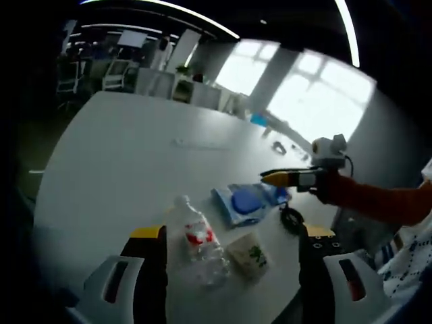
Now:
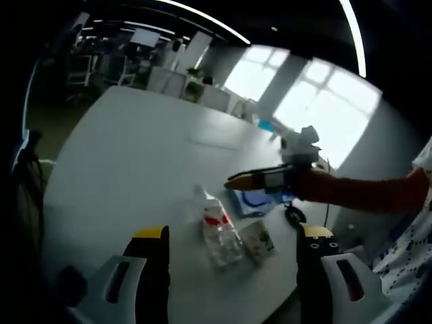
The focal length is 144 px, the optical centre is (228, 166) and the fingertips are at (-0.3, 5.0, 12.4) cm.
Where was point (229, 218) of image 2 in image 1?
[214, 234]
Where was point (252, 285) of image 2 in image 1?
[242, 302]
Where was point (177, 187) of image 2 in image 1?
[164, 198]
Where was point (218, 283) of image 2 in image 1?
[206, 302]
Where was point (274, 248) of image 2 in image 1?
[267, 263]
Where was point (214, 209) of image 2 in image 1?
[197, 226]
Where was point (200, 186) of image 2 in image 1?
[182, 198]
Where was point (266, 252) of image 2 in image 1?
[257, 268]
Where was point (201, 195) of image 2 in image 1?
[183, 208]
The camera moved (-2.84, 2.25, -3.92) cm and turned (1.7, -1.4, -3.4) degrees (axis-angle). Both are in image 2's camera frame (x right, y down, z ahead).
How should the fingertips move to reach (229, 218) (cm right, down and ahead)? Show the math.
Same point in image 1: (214, 234)
Lens distortion: too large to triangulate
Depth by eye: about 26.2 cm
Right of the camera: about 0.0 cm
Down from the camera: about 10.1 cm
From the fingertips = (right, down, depth) - fingertips = (0.0, 10.1, 26.2) - (-0.3, 5.0, 12.4) = (0.3, 5.1, 13.8) cm
If I closed now, would that point be between the fingertips? no
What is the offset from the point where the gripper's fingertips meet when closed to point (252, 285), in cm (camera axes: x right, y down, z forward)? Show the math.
Same point in image 1: (242, 302)
Lens distortion: too large to triangulate
Depth by eye: about 20.6 cm
Right of the camera: about 4.5 cm
Down from the camera: about 23.3 cm
From the fingertips = (right, down, depth) - fingertips = (4.5, 23.3, 20.6) - (-0.3, 5.0, 12.4) = (4.8, 18.3, 8.2) cm
If I closed now, would that point be between the fingertips? no
